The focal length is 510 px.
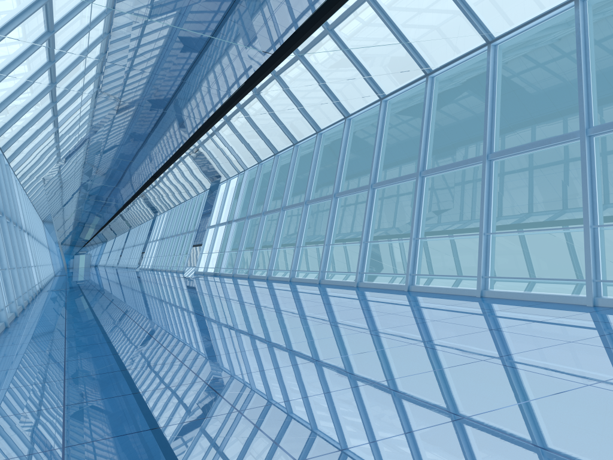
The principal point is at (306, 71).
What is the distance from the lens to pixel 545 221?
48.1 m

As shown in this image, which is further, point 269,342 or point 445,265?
point 445,265

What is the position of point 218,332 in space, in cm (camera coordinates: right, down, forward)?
(-111, 330, 642)

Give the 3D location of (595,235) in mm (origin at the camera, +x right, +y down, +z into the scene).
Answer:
(3824, 2162, 6696)

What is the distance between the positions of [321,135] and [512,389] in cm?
1361

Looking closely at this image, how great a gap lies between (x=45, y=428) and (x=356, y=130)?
3977cm

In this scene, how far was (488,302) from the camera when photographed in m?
7.30

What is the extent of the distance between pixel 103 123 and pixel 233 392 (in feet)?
29.6

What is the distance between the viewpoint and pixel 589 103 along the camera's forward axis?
7503 mm

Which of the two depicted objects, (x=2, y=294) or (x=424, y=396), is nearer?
(x=424, y=396)

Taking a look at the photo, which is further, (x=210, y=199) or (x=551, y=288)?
(x=551, y=288)

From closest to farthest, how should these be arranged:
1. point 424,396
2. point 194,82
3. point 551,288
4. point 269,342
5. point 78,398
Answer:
point 424,396, point 78,398, point 269,342, point 194,82, point 551,288

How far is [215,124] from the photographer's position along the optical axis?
10931mm

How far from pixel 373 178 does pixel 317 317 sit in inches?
223

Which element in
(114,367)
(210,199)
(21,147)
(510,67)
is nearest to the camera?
(114,367)

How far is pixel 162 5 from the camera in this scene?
623 centimetres

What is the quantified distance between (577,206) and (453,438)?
2164 inches

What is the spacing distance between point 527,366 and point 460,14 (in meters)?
4.81

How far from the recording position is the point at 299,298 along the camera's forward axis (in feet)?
32.3

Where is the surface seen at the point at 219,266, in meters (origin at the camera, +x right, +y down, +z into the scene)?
(-6.60, 14.75, 38.39)

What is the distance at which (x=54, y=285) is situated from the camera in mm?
19621

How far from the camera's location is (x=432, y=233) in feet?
137

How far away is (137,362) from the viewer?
4958 mm
